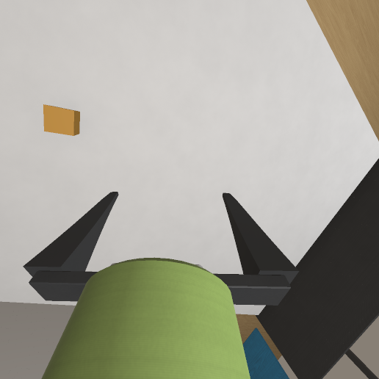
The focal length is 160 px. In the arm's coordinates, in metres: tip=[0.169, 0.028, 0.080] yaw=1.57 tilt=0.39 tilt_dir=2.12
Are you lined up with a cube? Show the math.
Cube: at (61, 120)
Going straight down, the gripper lands at: (148, 158)
Error right in the picture ≈ -0.105 m
Error up in the picture ≈ 0.062 m
Picture right, in the arm's axes = (cos(yaw), sin(yaw)) = (cos(1.57), sin(1.57)) = (0.001, 1.000)
Picture up, in the arm's axes = (-sin(yaw), cos(yaw)) = (-1.000, 0.001)
Move = error right * picture right + error up * picture up = -0.105 * (0.001, 1.000) + 0.062 * (-1.000, 0.001) = (-0.062, -0.105) m
New position = tip + move = (0.169, 0.028) + (-0.062, -0.105) = (0.107, -0.077) m
Length of the move = sqrt((-0.062)^2 + (-0.105)^2) = 0.122 m
Lined up (within 0.02 m)? 0.122 >= 0.02, so no
